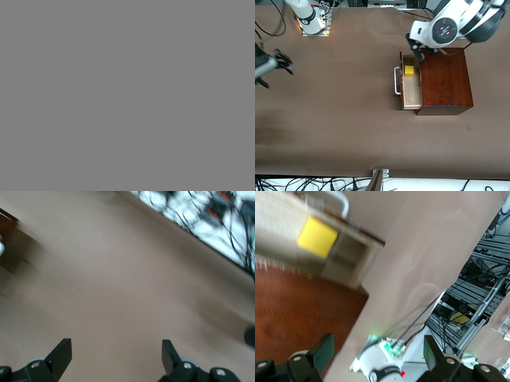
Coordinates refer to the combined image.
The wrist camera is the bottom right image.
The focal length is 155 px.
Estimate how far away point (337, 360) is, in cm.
60.7
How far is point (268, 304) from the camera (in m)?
0.23
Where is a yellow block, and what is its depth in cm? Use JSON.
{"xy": [317, 237], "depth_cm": 25.5}
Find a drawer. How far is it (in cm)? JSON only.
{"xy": [287, 236], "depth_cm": 36.4}
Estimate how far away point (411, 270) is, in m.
0.59
